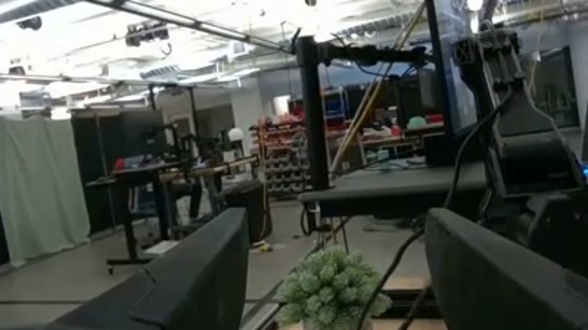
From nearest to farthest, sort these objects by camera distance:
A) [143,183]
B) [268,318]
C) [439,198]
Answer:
[268,318] → [439,198] → [143,183]

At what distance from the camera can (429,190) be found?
1.076m

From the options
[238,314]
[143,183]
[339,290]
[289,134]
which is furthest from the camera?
[289,134]

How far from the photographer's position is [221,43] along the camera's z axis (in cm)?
540.9

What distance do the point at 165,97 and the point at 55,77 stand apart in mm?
1211

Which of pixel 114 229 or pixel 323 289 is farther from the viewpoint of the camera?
pixel 114 229

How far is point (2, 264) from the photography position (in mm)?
4662

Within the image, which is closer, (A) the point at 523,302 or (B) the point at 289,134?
(A) the point at 523,302

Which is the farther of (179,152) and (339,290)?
(179,152)

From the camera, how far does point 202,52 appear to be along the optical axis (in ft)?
17.818

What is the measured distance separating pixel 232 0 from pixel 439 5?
175.41 inches

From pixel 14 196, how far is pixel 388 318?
498.9cm

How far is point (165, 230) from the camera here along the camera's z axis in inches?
185.90

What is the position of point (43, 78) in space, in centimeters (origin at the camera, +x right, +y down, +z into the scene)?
(-275.8, -95.0, 518.2)

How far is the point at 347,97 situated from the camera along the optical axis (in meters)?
4.680

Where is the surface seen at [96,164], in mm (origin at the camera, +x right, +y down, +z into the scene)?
(-2247, -11, 5414)

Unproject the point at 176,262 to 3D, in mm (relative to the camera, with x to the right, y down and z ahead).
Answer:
(-19, 16, 77)

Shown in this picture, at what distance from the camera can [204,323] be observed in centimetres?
7.1

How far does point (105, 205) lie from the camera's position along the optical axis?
555.4 cm

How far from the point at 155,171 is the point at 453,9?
3702mm

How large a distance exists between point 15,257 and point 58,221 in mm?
534

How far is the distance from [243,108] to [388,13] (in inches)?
75.32

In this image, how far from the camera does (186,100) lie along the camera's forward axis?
17.949ft
